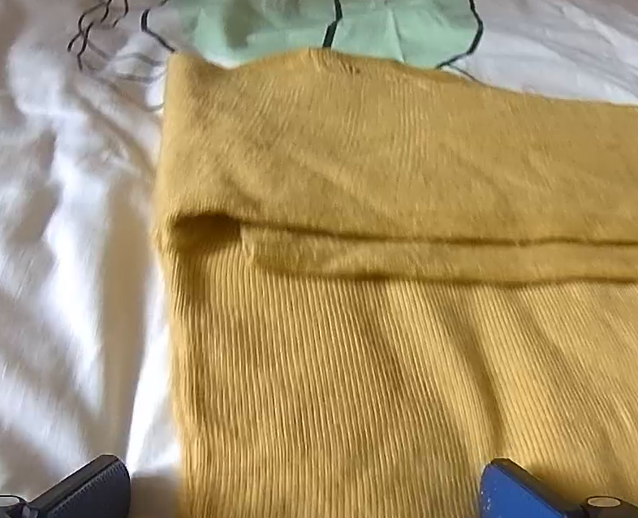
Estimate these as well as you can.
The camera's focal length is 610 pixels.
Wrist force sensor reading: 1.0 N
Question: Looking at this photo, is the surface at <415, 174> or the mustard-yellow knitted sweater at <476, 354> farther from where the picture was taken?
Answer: The surface at <415, 174> is further.

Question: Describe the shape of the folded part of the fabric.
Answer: The folded part is a long, roughly rectangular band.

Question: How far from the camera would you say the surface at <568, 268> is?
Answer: It's roughly 197 mm from the lens.

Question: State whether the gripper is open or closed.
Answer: The gripper is open, with its two fingers spread apart.

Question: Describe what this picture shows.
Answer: A mustard-yellow ribbed knit garment lies folded on a white sheet with a green and black printed design, with two gripper fingertips at the bottom edge.

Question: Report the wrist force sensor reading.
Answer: The wrist force sensor reads 1.0 N.

